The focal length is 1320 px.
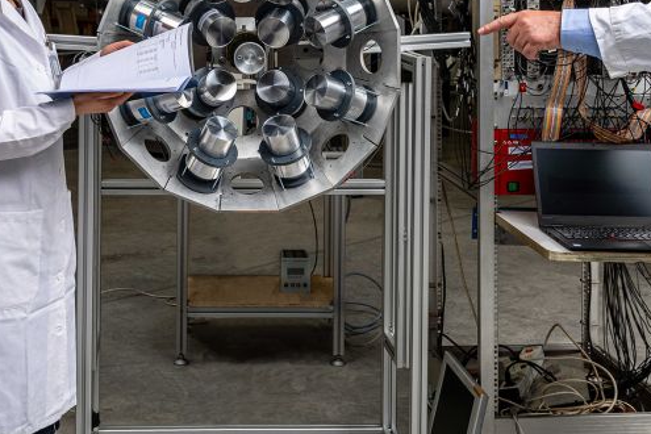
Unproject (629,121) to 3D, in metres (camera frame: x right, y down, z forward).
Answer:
(0.76, -0.24, 3.25)

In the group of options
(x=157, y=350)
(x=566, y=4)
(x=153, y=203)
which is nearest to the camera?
(x=566, y=4)

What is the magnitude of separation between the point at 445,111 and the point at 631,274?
0.70 meters

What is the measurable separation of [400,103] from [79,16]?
8552mm

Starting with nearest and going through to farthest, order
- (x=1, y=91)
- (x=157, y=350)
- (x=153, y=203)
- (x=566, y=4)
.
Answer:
(x=1, y=91) → (x=566, y=4) → (x=157, y=350) → (x=153, y=203)

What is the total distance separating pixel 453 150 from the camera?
3549mm

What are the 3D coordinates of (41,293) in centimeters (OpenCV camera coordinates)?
(-53, 14, 252)

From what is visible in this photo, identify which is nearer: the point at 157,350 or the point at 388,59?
the point at 388,59

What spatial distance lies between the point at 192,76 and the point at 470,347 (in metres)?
1.38

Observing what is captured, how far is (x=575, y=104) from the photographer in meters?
3.24

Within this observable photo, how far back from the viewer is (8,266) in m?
2.47

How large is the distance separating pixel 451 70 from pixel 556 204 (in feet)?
2.51

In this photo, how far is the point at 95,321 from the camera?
307 centimetres

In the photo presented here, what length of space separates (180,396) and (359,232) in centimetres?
279

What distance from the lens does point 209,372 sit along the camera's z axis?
448 cm

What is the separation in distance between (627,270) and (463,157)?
0.58 meters

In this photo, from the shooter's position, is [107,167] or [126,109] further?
[107,167]

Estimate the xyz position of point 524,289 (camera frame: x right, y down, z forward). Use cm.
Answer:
(83, 31, 552)

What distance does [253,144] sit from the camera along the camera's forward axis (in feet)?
9.17

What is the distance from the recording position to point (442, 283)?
3.94m

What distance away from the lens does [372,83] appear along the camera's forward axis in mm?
2832

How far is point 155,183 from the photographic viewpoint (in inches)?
116

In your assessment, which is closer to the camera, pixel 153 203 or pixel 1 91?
pixel 1 91
